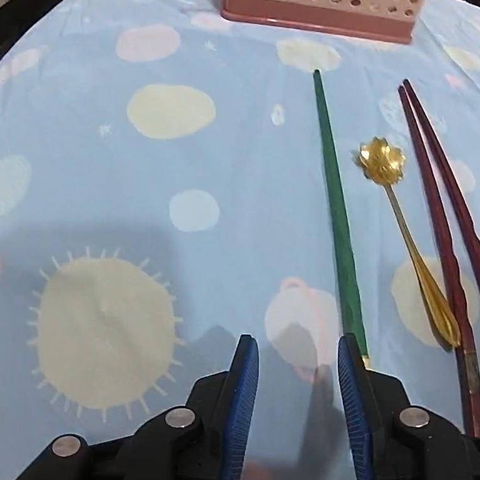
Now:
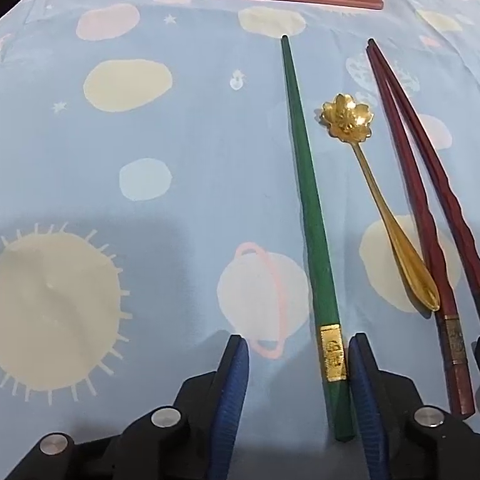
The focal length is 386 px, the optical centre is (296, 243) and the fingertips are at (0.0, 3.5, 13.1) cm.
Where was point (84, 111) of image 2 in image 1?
[129, 136]
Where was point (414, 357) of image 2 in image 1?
[435, 387]
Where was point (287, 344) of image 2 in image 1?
[325, 370]
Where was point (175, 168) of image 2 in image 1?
[221, 201]
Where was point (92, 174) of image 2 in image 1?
[140, 201]
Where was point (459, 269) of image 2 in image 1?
[479, 307]
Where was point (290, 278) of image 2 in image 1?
[329, 312]
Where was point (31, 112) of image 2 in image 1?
[74, 132]
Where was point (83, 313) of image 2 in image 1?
[138, 337]
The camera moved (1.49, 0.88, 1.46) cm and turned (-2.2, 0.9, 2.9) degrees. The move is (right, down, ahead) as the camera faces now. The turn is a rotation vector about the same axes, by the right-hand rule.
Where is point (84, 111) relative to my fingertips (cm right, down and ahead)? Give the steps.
In image 1: (129, 136)
Lens distortion: too large to triangulate
Estimated depth ~ 17.5 cm
Right of the camera ~ -11.3 cm
Down from the camera ~ -7.1 cm
Offset = (right, down, depth) - fingertips = (-11.3, -7.1, 17.5) - (0.0, 3.5, 13.1) = (-11.3, -10.6, 4.4) cm
Between the fingers? no
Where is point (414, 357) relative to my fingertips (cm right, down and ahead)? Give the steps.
In image 1: (435, 387)
Lens distortion: too large to triangulate
Estimated depth ~ 13.3 cm
Right of the camera ~ 4.3 cm
Down from the camera ~ 4.2 cm
Offset = (right, down, depth) - fingertips = (4.3, 4.2, 13.3) - (0.0, 3.5, 13.1) = (4.3, 0.7, 0.2) cm
Between the fingers? maybe
